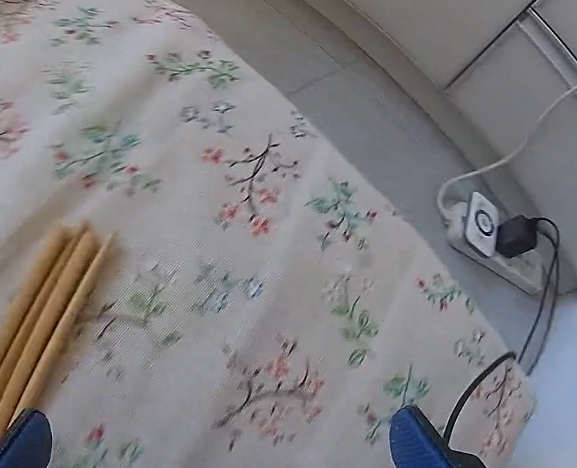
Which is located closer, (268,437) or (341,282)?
(268,437)

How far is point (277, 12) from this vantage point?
698 millimetres

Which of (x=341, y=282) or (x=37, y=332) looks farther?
(x=341, y=282)

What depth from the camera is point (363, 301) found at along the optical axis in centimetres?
22.1

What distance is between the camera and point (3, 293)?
15.7 cm

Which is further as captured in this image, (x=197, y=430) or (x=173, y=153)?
(x=173, y=153)

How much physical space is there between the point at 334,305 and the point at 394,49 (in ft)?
1.97

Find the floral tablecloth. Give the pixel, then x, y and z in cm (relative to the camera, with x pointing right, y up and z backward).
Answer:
(196, 230), at (-4.4, 0.2, -20.2)

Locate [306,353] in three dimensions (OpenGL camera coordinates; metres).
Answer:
(0.010, -0.057, -0.200)

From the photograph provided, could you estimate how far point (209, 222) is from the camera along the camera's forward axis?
0.21 meters

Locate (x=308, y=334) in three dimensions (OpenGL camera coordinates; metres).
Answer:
(0.010, -0.048, -0.204)

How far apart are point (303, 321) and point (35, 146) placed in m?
0.16

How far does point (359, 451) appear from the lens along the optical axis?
0.624 feet

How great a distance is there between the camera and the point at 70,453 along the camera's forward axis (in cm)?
14.3

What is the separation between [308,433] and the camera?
0.609ft

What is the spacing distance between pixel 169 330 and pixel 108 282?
0.116 feet

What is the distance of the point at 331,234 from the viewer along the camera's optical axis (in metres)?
0.23

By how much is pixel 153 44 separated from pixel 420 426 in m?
0.24
